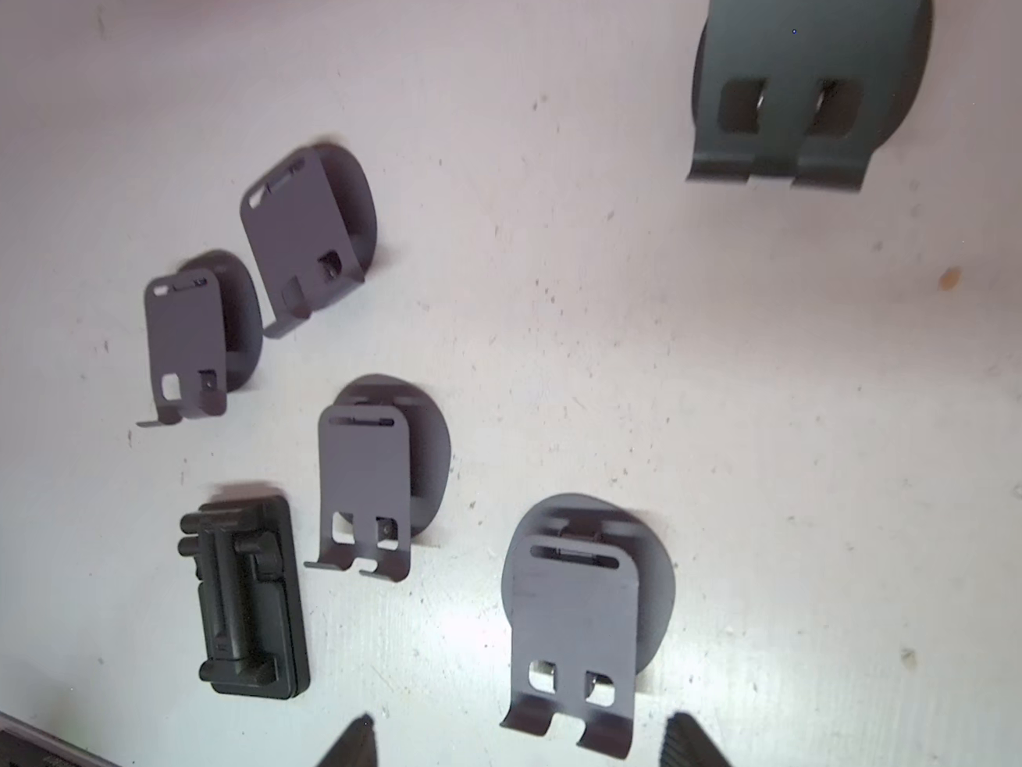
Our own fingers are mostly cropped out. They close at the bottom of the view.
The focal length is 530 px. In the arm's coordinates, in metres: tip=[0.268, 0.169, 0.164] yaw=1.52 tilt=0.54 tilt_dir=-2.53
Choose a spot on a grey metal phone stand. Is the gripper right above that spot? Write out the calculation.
Grey metal phone stand: at (589, 575)
Where the gripper would land: (648, 549)
Error right in the picture ≈ -0.024 m
Error up in the picture ≈ -0.010 m
Picture right, in the arm's axes = (cos(yaw), sin(yaw)) = (cos(1.52), sin(1.52)) = (0.051, 0.999)
Picture up, in the arm's axes = (-sin(yaw), cos(yaw)) = (-0.999, 0.051)
Move = error right · picture right + error up · picture up = -0.024 · (0.051, 0.999) + (-0.010) · (-0.999, 0.051) = (0.009, -0.024) m
Target = tip + move = (0.268, 0.169) + (0.009, -0.024) = (0.277, 0.145) m
Distance to move = √(0.009² + (-0.024)²) = 0.026 m
Lined up (within 0.02 m)? 0.026 ≥ 0.02, so no
